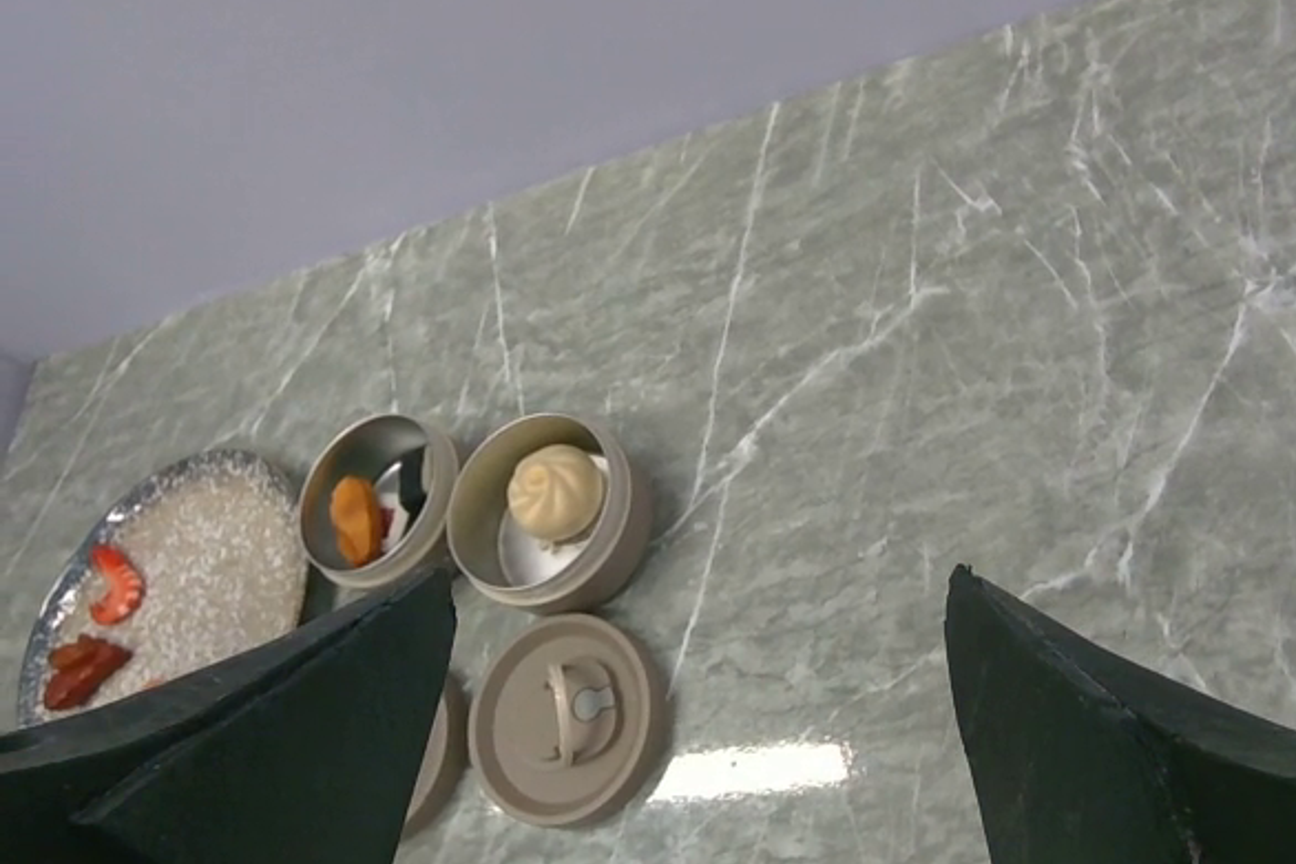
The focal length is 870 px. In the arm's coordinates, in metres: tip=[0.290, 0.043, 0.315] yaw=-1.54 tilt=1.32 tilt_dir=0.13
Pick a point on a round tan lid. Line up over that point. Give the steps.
Round tan lid: pixel (571, 703)
Where the gripper would land: (964, 775)
Gap right in the picture ≈ -0.197 m
Gap up in the picture ≈ 0.041 m
Picture right, in the arm's axes = (cos(yaw), sin(yaw)) = (cos(-1.54), sin(-1.54)) = (0.031, -1.000)
Picture up, in the arm's axes = (-sin(yaw), cos(yaw)) = (1.000, 0.031)
Move = gap right · picture right + gap up · picture up = -0.197 · (0.031, -1.000) + 0.041 · (1.000, 0.031) = (0.035, 0.198) m
New position = tip + move = (0.290, 0.043) + (0.035, 0.198) = (0.325, 0.241) m
Distance to move = √(0.035² + 0.198²) = 0.201 m
Already lined up (within 0.02 m)? 0.201 ≥ 0.02, so no
